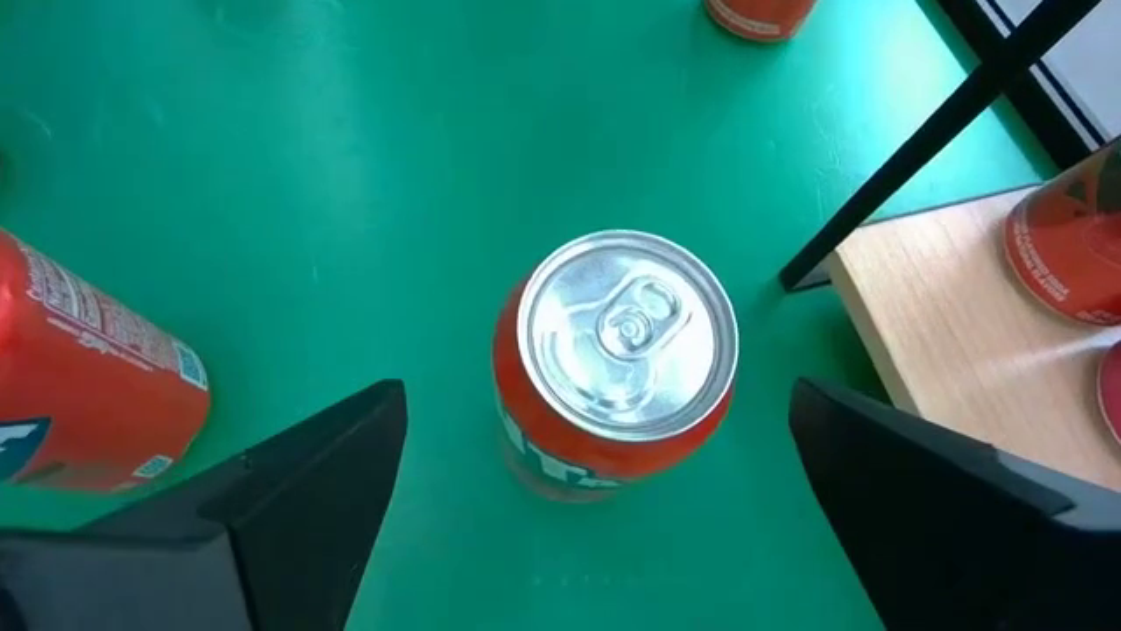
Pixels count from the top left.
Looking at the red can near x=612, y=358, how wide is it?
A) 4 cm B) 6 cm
B
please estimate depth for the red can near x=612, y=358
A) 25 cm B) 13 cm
B
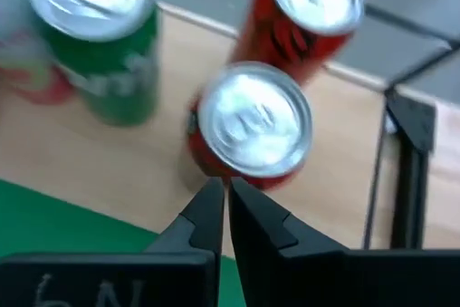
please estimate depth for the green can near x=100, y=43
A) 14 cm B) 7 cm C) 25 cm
A
